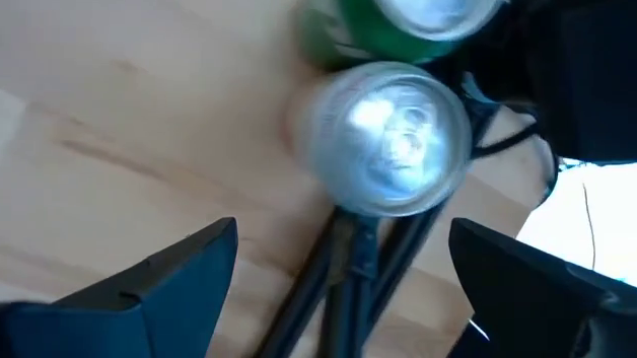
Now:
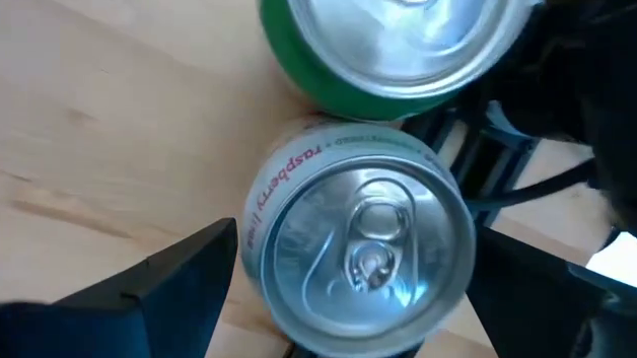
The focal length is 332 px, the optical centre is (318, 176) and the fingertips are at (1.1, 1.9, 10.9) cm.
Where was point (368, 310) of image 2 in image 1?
[399, 187]
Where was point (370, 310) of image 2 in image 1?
[400, 188]
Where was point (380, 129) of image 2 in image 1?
[407, 65]
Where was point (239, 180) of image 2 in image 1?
[261, 131]
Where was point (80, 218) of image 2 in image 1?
[119, 159]
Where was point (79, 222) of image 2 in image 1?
[118, 163]
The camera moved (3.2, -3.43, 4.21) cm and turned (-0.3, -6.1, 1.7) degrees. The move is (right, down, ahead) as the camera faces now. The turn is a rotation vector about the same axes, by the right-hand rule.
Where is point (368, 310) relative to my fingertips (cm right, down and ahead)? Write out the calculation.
Match in image 1: (399, 187)
Lens distortion: small
Corrected for the turn = (399, 187) rotated by (0.3, 6.1, -1.7) degrees = (438, 183)
Parallax in y = 183 − 310 = -127 px
Pixels from centre = 183 − 176 = 7 px
Depth = (focal length × move down − pixels from centre × move ahead) ÷ parallax = (332 × (-3.43) − 7 × 4.21) ÷ (-127) = (-1138.76 − 29.47) ÷ (-127) = -1168.23 ÷ (-127) = 9.2 cm
Right of the camera = (x − centre x) × depth ÷ focal length = (368 − 318) × 9.2 ÷ 332 = 1.4 cm
Down from the camera = (y − centre y) × depth ÷ focal length = (310 − 176) × 9.2 ÷ 332 = 3.7 cm
From the fingertips = (right, down, depth) − fingertips = (1.4, 3.7, 9.2) − (1.1, 1.9, 10.9) = (0.3, 1.8, -1.7) cm
Would closing now pinch that exact spot? maybe
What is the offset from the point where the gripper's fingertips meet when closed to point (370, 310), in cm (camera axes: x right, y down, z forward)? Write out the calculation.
Match in image 1: (400, 188)
Lens distortion: small
Corrected for the turn = (400, 188) rotated by (0.3, 6.1, -1.7) degrees = (439, 184)
Parallax in y = 184 − 310 = -126 px
Pixels from centre = 184 − 176 = 8 px
Depth = (focal length × move down − pixels from centre × move ahead) ÷ parallax = (332 × (-3.43) − 8 × 4.21) ÷ (-126) = (-1138.76 − 33.68) ÷ (-126) = -1172.44 ÷ (-126) = 9.3 cm
Right of the camera = (x − centre x) × depth ÷ focal length = (370 − 318) × 9.3 ÷ 332 = 1.5 cm
Down from the camera = (y − centre y) × depth ÷ focal length = (310 − 176) × 9.3 ÷ 332 = 3.8 cm
From the fingertips = (right, down, depth) − fingertips = (1.5, 3.8, 9.3) − (1.1, 1.9, 10.9) = (0.4, 1.9, -1.6) cm
Would closing now pinch that exact spot? maybe
